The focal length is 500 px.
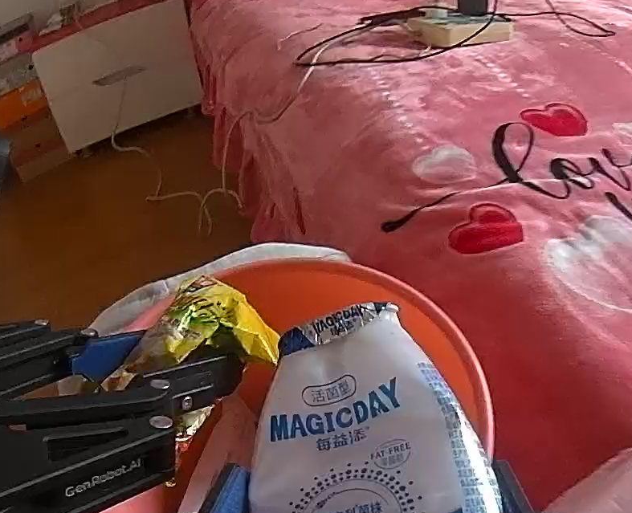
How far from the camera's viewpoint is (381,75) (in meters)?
0.59

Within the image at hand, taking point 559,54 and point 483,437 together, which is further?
point 559,54

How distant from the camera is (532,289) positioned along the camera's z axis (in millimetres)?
286

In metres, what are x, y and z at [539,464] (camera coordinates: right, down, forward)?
(0.123, 0.112, 0.236)

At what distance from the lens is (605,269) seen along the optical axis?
11.60 inches

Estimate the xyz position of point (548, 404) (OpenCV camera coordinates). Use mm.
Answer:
(130, 80, 247)

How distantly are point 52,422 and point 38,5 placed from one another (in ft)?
6.44

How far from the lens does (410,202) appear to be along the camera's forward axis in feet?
1.29

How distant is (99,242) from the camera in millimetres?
1194

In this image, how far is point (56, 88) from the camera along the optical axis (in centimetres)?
137.4

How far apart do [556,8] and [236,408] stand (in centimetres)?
99.4

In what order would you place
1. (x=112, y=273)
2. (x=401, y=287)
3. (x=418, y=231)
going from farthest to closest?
(x=112, y=273), (x=418, y=231), (x=401, y=287)

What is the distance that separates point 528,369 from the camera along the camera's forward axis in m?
0.26

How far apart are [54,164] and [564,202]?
5.501ft

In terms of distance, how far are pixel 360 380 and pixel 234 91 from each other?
789 mm

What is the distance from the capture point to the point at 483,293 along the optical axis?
306 millimetres

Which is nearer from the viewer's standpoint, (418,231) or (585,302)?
(585,302)

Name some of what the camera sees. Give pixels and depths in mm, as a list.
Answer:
- white MAGICDAY drink pouch (369, 507): 91 mm
